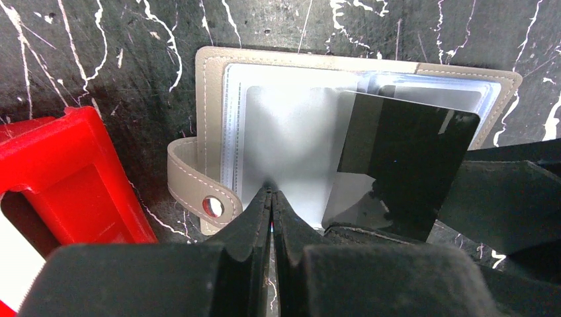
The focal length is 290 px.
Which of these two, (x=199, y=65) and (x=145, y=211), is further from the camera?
(x=145, y=211)

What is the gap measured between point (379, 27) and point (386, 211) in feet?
0.287

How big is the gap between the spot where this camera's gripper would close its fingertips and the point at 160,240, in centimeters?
7.2

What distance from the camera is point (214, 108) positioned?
125 mm

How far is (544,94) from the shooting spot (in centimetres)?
16.3

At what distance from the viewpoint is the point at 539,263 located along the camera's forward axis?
118 mm

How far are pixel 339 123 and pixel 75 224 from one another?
0.113 metres

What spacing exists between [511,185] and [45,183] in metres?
0.164

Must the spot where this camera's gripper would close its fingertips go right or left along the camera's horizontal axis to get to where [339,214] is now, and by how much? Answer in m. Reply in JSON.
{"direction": "right", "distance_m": 0.038}

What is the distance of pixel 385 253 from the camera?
0.033 metres

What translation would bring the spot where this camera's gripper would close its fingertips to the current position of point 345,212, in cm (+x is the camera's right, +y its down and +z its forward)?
(4.1, 1.1, 0.9)

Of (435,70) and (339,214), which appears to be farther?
(339,214)

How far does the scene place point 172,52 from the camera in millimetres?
111

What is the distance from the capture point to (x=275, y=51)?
11.9 cm

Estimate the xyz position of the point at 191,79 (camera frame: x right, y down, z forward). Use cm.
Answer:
(-3.5, -3.4, 11.8)

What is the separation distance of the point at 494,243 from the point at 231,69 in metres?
0.144

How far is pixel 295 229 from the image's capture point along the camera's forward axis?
0.091 meters

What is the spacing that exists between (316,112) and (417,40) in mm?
56

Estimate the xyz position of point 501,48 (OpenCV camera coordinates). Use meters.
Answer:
(0.113, -0.056, 0.141)

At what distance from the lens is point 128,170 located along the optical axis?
13.6 cm

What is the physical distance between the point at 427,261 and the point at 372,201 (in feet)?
0.395

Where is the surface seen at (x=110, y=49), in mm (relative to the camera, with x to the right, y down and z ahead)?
(-62, -42, 106)

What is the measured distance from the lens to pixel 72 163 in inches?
3.43

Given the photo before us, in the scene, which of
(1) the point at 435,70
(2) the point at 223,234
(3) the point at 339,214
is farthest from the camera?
(3) the point at 339,214

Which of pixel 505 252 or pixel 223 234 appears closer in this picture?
pixel 223 234

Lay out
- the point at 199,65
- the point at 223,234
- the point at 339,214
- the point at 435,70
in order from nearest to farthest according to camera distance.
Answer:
1. the point at 223,234
2. the point at 199,65
3. the point at 435,70
4. the point at 339,214

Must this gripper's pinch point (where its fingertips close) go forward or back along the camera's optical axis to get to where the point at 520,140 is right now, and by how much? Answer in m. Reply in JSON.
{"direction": "forward", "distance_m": 0.032}
